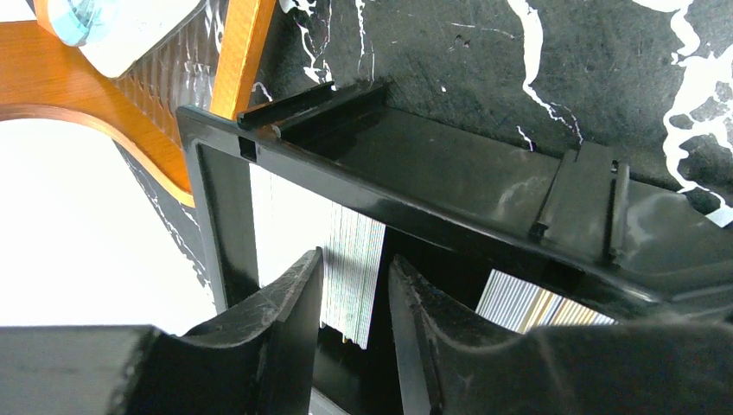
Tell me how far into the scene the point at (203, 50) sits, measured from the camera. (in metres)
0.205 metres

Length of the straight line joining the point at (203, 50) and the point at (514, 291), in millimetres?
198 millimetres

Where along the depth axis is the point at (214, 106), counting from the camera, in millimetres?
198 millimetres

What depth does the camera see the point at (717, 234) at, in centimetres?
10.1 centimetres

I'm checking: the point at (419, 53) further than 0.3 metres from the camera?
no

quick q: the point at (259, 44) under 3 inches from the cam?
no

